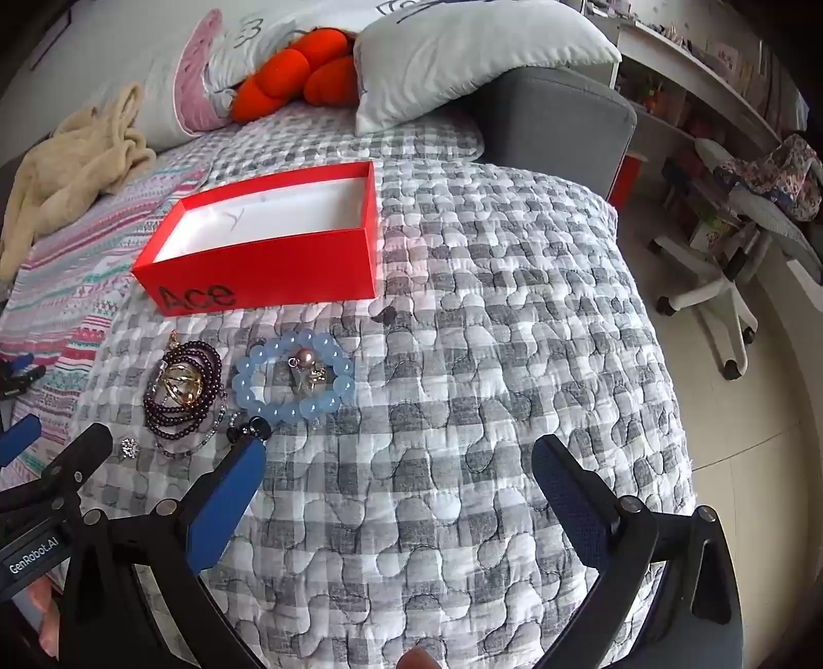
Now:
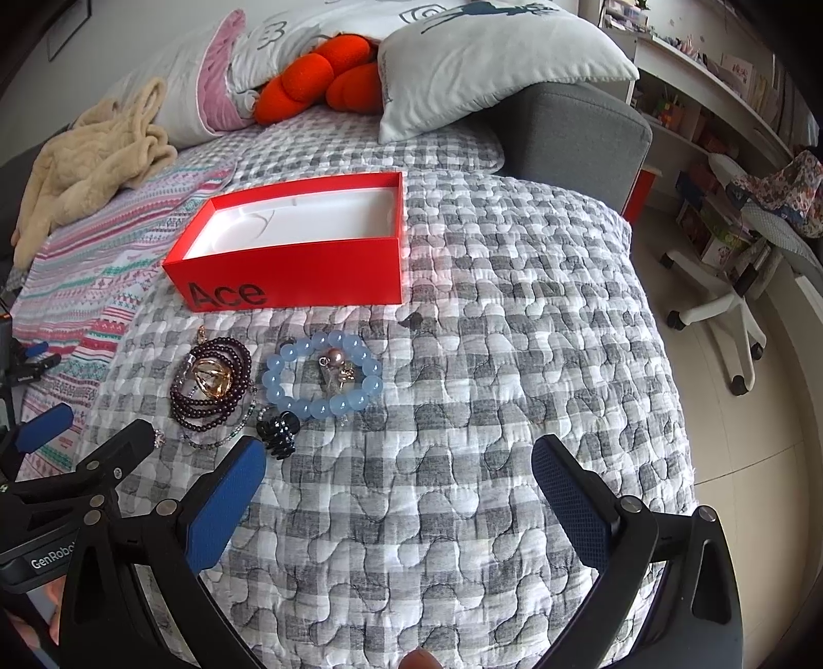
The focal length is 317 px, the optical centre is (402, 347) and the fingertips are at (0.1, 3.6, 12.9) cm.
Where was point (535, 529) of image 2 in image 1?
[522, 534]
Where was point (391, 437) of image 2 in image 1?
[365, 440]
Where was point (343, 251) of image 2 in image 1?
[311, 245]
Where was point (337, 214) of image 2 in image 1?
[307, 207]
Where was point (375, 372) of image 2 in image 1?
[346, 372]
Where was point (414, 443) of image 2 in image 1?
[390, 446]
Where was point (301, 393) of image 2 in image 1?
[272, 397]
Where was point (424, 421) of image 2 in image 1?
[400, 422]
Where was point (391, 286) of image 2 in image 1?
[362, 280]
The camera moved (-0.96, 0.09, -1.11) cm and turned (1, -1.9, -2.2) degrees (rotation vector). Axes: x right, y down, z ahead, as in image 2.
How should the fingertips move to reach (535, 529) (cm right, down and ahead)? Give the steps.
In image 1: (522, 534)
Lens distortion: large, but it mostly cancels out here
With the camera's turn undone = (522, 534) rotated by (-1, 1.9, 2.2) degrees = (528, 549)
Parallax in y = 549 - 529 = 20 px
Pixels from centre = 549 - 347 = 202 px
Depth = (focal length × move down - pixels from centre × move ahead) / parallax = (317 × 0.09 - 202 × (-1.11)) / 20 = (28.53 - (-224.22)) / 20 = 252.75 / 20 = 12.6 cm
Right of the camera ≈ 6.5 cm
Down from the camera ≈ 8.8 cm
From the fingertips = (right, down, depth) - fingertips = (6.5, 8.8, 12.6) - (0.1, 3.6, 12.9) = (6.4, 5.2, -0.3) cm
Would the fingertips close on that exact spot? no
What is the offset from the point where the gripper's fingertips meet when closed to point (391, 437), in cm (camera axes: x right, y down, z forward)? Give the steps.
In image 1: (365, 440)
Lens distortion: small
With the camera's turn undone = (365, 440) rotated by (-1, 1.9, 2.2) degrees = (372, 444)
Parallax in x = 372 - 391 = -19 px
Pixels from centre = 372 - 402 = -30 px
Depth = (focal length × move right - pixels from centre × move ahead) / parallax = (317 × (-0.96) - (-30) × (-1.11)) / (-19) = (-304.32 - 33.3) / (-19) = -337.62 / (-19) = 17.8 cm
Right of the camera ≈ -0.6 cm
Down from the camera ≈ 5.2 cm
From the fingertips = (right, down, depth) - fingertips = (-0.6, 5.2, 17.8) - (0.1, 3.6, 12.9) = (-0.7, 1.6, 4.9) cm
Would the fingertips close on that exact spot? no
